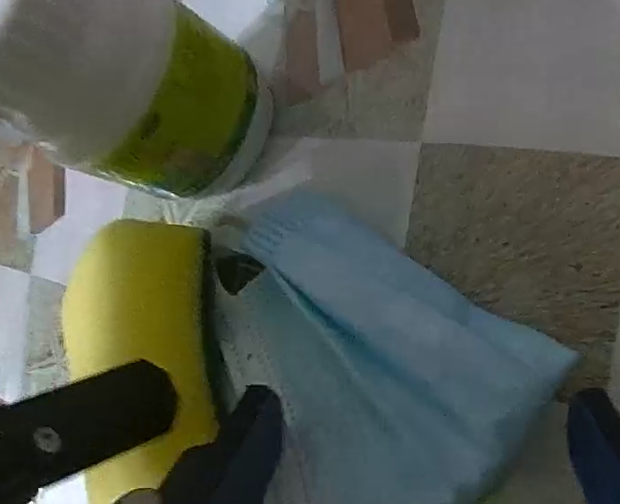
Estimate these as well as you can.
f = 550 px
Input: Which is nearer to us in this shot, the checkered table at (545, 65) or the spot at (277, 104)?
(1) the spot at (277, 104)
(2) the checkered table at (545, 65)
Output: (2)
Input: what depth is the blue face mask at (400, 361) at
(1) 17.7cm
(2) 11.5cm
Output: (2)
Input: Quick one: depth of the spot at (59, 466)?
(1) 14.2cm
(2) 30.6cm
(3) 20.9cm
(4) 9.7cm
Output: (4)
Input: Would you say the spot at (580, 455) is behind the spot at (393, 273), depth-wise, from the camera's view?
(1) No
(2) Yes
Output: (1)
